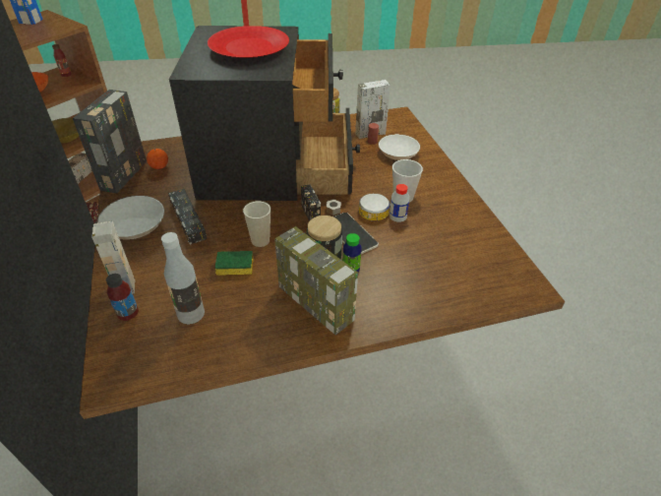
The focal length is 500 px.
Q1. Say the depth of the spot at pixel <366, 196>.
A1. It's about 1.38 metres away.

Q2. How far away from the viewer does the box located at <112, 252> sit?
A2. Somewhere near 1.06 metres.

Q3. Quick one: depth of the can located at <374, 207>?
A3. The depth is 1.34 metres.

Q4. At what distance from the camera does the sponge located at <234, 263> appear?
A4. 1.19 metres.

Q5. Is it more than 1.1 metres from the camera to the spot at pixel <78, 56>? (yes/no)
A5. Yes

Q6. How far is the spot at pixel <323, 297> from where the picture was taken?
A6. 1.03 metres.

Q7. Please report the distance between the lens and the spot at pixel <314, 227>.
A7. Its depth is about 1.17 metres.

